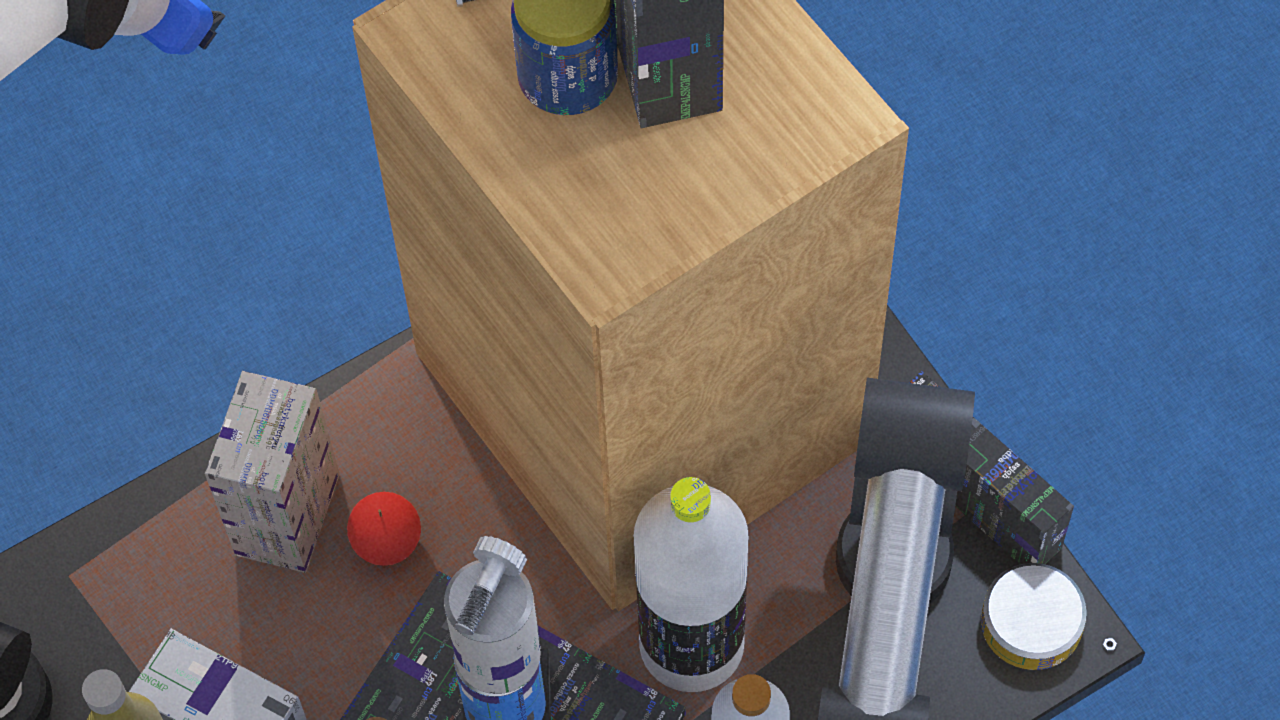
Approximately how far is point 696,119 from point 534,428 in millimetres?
373

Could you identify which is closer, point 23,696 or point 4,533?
point 23,696

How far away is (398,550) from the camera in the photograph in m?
2.48

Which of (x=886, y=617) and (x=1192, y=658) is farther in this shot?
(x=1192, y=658)

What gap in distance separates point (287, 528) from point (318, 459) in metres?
0.07

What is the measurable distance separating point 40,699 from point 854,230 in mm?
797

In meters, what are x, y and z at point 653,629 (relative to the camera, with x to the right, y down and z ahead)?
(0.011, 0.215, 2.368)

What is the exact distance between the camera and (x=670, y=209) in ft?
6.75

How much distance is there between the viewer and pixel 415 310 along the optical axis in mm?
2504

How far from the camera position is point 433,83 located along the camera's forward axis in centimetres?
210.5

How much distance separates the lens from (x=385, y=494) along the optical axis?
249.5 cm

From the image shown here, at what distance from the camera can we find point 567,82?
2.04 meters

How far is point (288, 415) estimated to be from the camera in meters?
2.39

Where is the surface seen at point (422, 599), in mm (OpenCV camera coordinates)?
(-182, 201, 2486)

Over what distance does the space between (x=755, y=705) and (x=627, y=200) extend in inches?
17.74

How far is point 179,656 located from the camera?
2.41 meters

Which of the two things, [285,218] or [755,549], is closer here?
[755,549]
